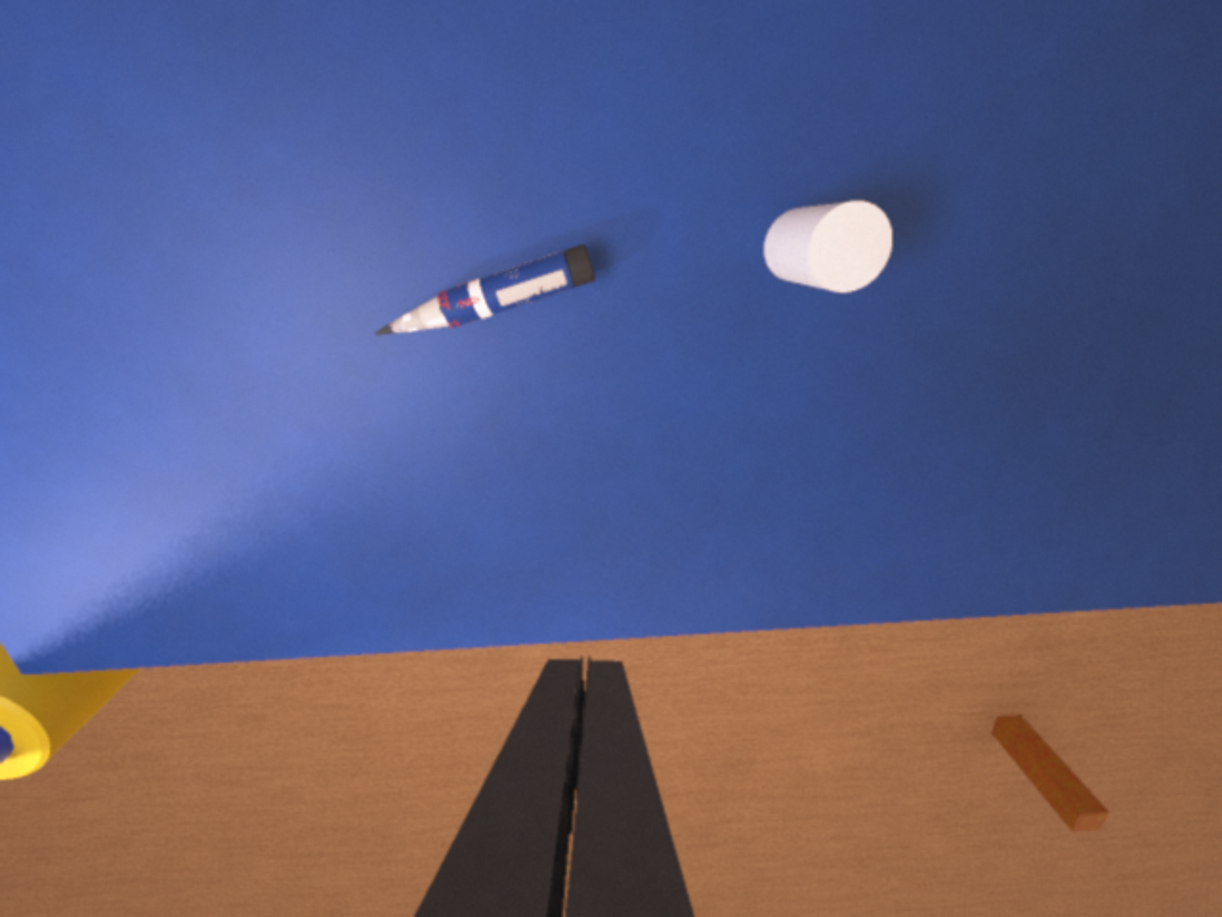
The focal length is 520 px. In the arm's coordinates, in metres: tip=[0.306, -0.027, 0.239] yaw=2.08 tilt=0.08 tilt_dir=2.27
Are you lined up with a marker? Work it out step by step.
Marker: at (499, 291)
Going straight down, the gripper lands at: (584, 415)
Offset right in the picture ≈ -0.041 m
Offset up in the picture ≈ 0.071 m
Picture right, in the arm's axes = (cos(yaw), sin(yaw)) = (cos(2.08), sin(2.08)) = (-0.487, 0.873)
Picture up, in the arm's axes = (-sin(yaw), cos(yaw)) = (-0.873, -0.487)
Move = offset right * picture right + offset up * picture up = -0.041 * (-0.487, 0.873) + 0.071 * (-0.873, -0.487) = (-0.042, -0.070) m
New position = tip + move = (0.306, -0.027) + (-0.042, -0.070) = (0.264, -0.097) m
Length of the move = sqrt((-0.042)^2 + (-0.070)^2) = 0.082 m
Lined up (within 0.02 m)? 0.082 >= 0.02, so no
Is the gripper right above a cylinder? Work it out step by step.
Cylinder: at (829, 245)
Going straight down, the gripper lands at: (584, 415)
Offset right in the picture ≈ 0.105 m
Offset up in the picture ≈ 0.093 m
Picture right, in the arm's axes = (cos(yaw), sin(yaw)) = (cos(2.08), sin(2.08)) = (-0.487, 0.873)
Picture up, in the arm's axes = (-sin(yaw), cos(yaw)) = (-0.873, -0.487)
Move = offset right * picture right + offset up * picture up = 0.105 * (-0.487, 0.873) + 0.093 * (-0.873, -0.487) = (-0.132, 0.046) m
New position = tip + move = (0.306, -0.027) + (-0.132, 0.046) = (0.174, 0.019) m
Length of the move = sqrt((-0.132)^2 + 0.046^2) = 0.140 m
Lined up (within 0.02 m)? 0.140 >= 0.02, so no
